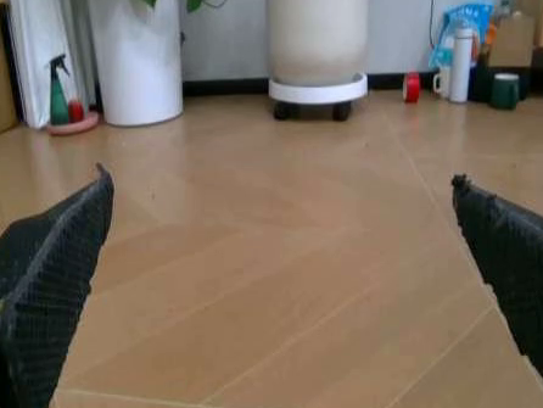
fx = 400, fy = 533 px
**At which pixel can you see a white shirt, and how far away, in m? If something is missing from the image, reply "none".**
none

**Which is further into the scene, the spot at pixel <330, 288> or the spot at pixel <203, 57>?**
spot at pixel <203, 57>

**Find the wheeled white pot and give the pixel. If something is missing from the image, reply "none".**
<317, 9>

